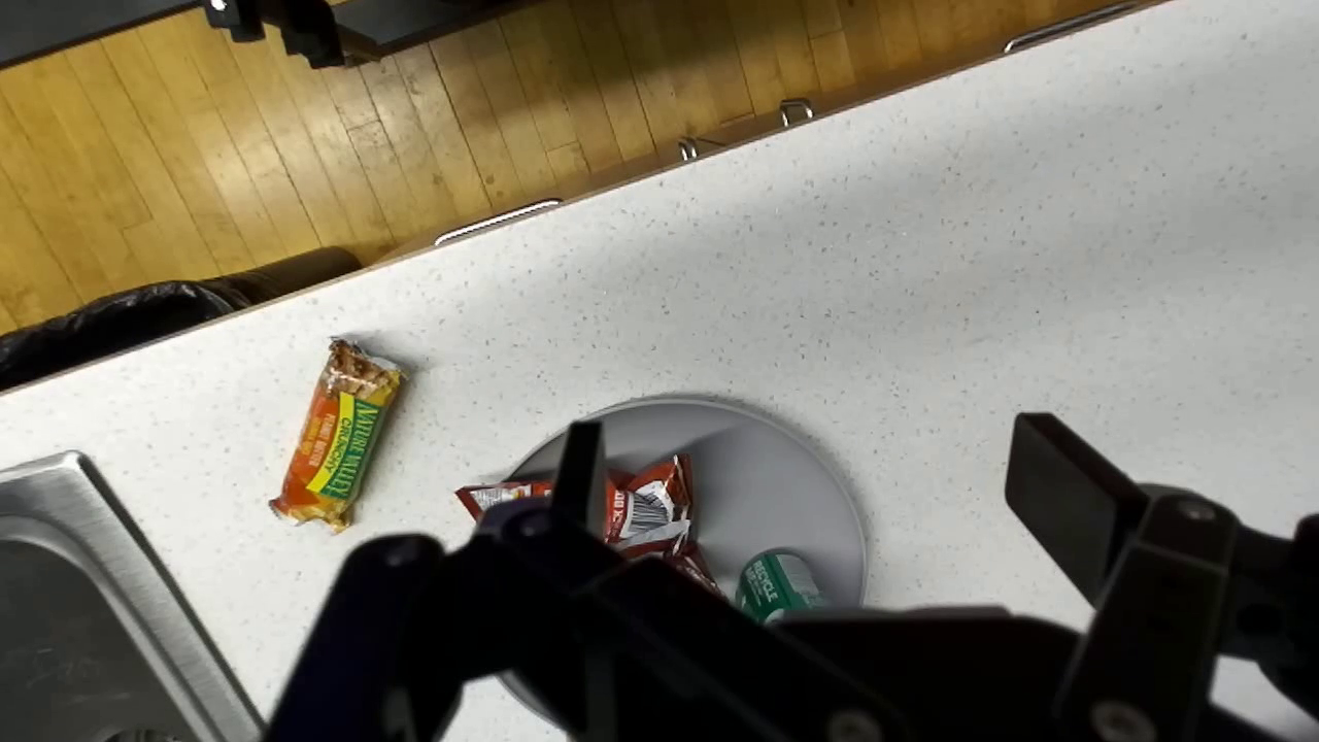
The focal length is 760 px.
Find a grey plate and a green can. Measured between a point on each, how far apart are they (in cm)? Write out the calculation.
Grey plate: pixel (764, 464), depth ≈ 48.6 cm
Green can: pixel (775, 581), depth ≈ 47.7 cm
Offset across the image ≈ 7.3 cm
Depth offset = 48.6 − 47.7 = 0.9 cm
Distance = √(offset across the image² + depth offset²) = √(7.3² + 0.9²) = 7.4 cm
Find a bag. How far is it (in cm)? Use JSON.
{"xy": [644, 504], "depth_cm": 45.8}
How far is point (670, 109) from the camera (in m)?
1.188
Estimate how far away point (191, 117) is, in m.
1.119
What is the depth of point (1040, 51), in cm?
42.5
